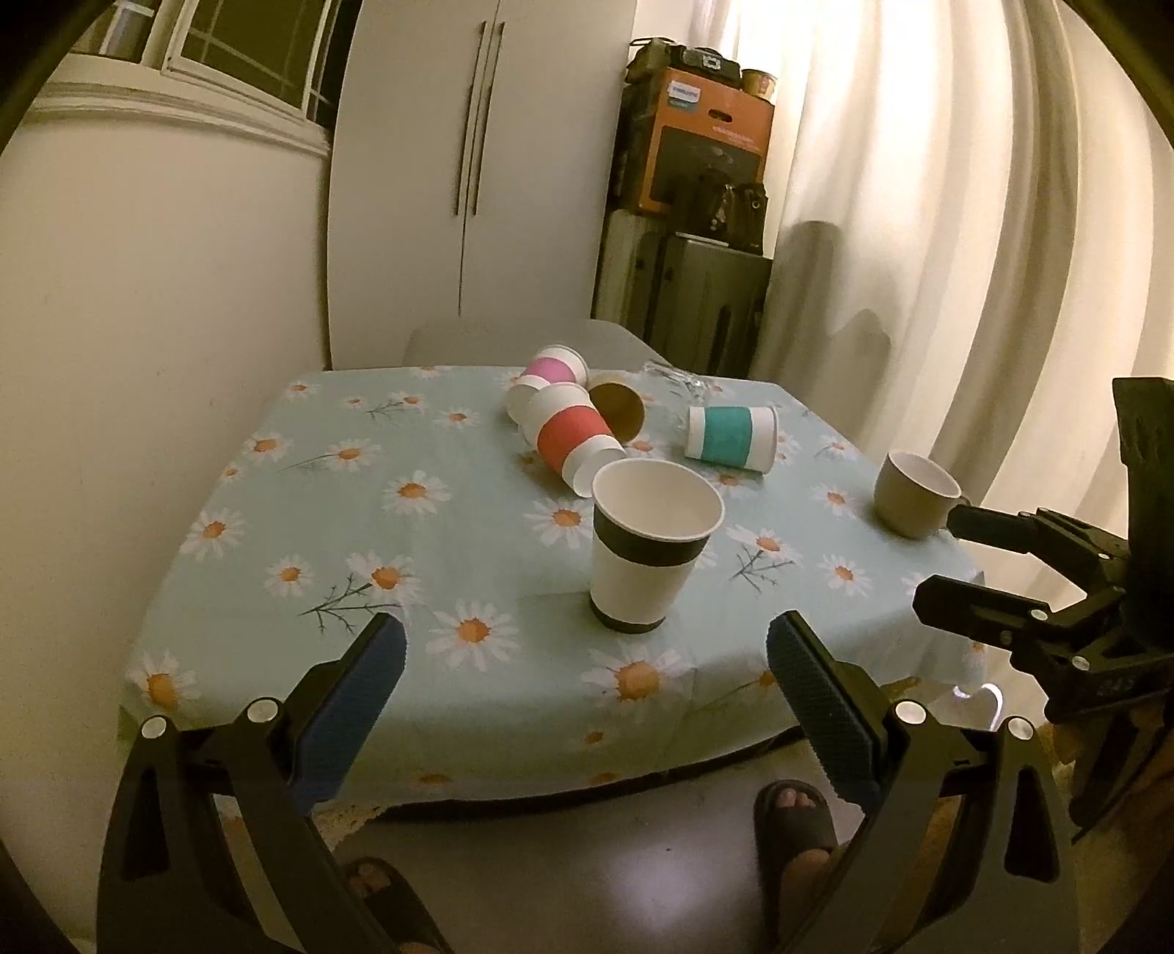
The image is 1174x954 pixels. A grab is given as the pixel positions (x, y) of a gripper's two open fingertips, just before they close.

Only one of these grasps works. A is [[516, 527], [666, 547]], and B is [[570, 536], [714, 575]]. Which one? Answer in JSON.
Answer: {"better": "B", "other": "finger_hits_object"}

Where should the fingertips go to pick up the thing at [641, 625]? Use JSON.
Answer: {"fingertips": [[575, 518], [721, 558]]}

